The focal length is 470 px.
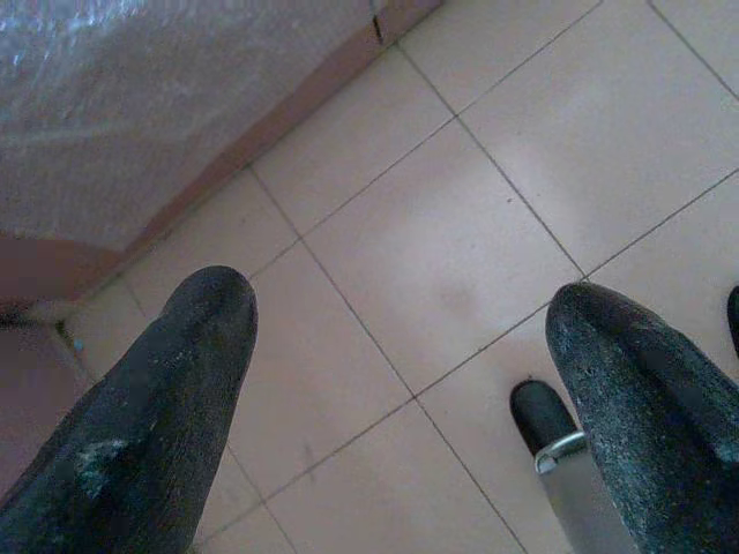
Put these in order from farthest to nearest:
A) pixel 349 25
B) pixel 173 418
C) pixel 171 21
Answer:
pixel 349 25, pixel 171 21, pixel 173 418

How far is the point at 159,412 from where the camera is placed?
0.06m

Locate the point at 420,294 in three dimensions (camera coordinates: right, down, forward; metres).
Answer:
(0.073, 0.024, 0.674)

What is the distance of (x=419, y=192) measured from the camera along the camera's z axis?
2.216 ft

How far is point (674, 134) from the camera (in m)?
0.61

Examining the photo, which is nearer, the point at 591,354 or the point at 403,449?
the point at 591,354

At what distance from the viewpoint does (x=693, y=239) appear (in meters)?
0.60

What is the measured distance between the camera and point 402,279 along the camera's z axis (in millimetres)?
681

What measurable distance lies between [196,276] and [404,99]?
64.1 centimetres

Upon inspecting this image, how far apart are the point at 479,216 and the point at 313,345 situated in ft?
1.02

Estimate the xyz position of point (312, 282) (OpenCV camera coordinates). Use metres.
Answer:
(-0.087, 0.006, 0.711)

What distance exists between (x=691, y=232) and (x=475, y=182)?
28.5cm

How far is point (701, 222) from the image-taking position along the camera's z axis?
598 millimetres

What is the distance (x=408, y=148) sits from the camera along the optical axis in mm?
678

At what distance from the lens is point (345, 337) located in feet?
2.29

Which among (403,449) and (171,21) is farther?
(403,449)

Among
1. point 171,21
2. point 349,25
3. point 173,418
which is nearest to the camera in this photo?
point 173,418

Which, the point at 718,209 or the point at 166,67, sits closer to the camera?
the point at 166,67

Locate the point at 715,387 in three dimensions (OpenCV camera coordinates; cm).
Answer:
(4.7, 1.5, 6.3)

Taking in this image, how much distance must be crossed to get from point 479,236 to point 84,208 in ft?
1.64

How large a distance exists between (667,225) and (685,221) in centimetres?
2.1

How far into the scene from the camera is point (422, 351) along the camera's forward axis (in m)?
0.67

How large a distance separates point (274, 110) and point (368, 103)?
0.15 meters
